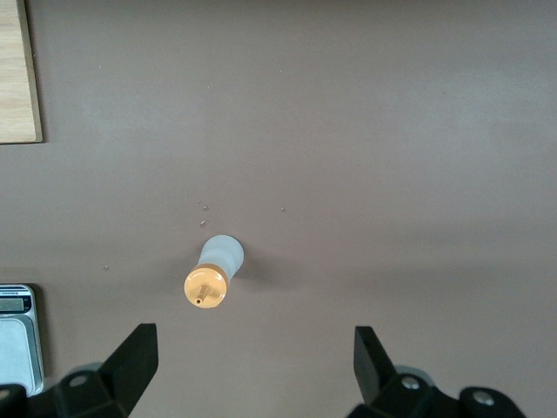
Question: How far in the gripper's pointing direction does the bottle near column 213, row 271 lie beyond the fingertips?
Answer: 24.6 centimetres in the pointing direction.

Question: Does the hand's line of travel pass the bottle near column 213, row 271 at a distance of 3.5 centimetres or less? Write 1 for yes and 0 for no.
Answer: 0

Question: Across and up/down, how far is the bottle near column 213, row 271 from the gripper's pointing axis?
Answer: Move 6.9 centimetres to the left and 4.3 centimetres down.

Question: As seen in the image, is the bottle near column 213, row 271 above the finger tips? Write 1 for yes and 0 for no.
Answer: 1.

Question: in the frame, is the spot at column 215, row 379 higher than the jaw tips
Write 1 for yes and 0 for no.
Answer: 0.

